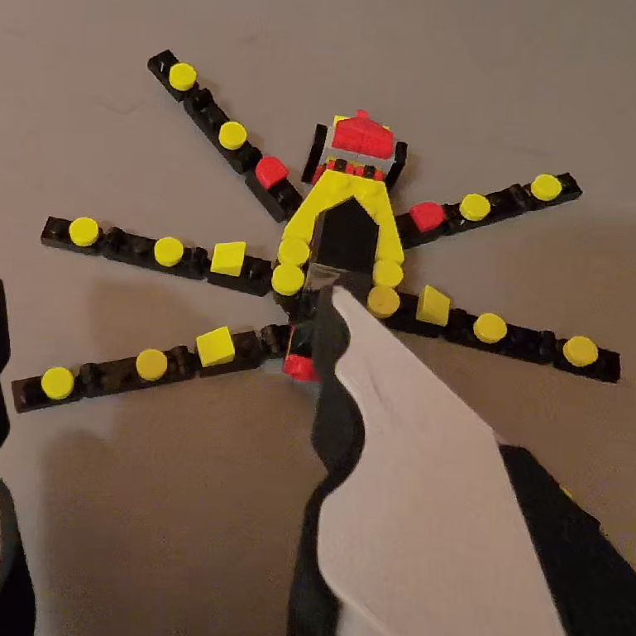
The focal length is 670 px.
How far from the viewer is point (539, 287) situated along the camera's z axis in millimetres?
211

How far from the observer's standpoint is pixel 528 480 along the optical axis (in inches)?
3.64

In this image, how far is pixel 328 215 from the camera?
0.582 feet

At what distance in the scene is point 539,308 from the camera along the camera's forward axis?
0.683ft

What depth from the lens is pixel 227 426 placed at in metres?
0.169

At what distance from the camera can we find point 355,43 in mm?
240

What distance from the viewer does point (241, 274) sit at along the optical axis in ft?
0.596

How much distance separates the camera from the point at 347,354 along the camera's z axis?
11.5 centimetres
